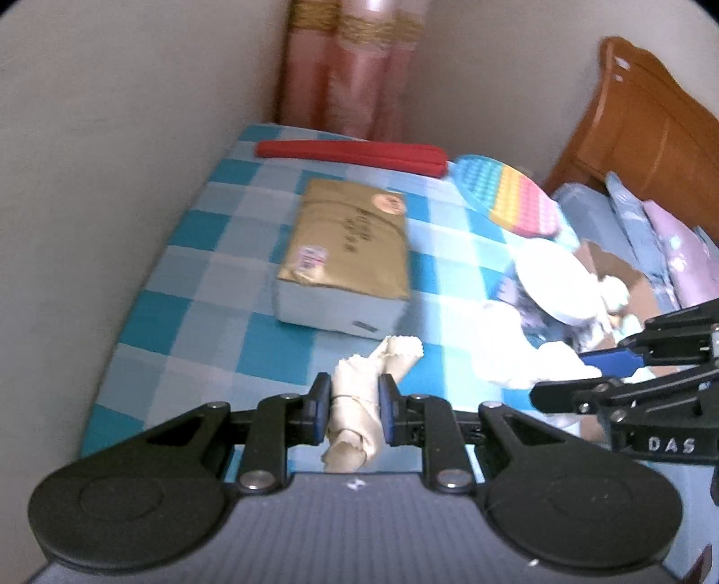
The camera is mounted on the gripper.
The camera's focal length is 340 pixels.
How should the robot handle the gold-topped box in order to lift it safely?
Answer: Grip opposite sides gently, without crushing it.
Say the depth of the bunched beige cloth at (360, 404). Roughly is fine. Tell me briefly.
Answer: The bunched beige cloth at (360, 404) appears at a camera distance of 0.13 metres.
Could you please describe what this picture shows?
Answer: The picture shows a robotic gripper holding a bunched beige cloth above a table with a blue and white checked covering, on which various items rest, while a second gripper is visible at the right and a bed with a wooden headboard stands in the background.
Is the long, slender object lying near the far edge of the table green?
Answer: No, the long, slender object near the far edge of the table is red.
